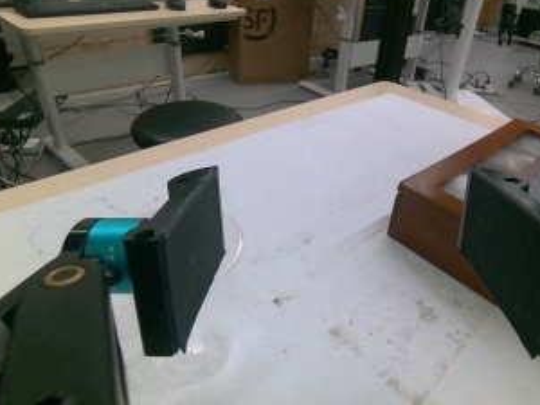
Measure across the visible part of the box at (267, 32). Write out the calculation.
Actual span: about 53.7 cm
Edge pixels: (229, 32), (310, 32)
Span in pixels = 310 - 229 = 81 px
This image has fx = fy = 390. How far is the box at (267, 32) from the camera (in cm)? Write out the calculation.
Depth = focal length * actual span / span in pixels = 390 * 53.7 / 81 = 258.6 cm
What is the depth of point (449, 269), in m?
0.338
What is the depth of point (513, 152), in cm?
44.5
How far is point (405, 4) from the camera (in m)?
1.466
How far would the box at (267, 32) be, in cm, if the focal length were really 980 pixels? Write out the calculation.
Depth = focal length * actual span / span in pixels = 980 * 53.7 / 81 = 649.7 cm
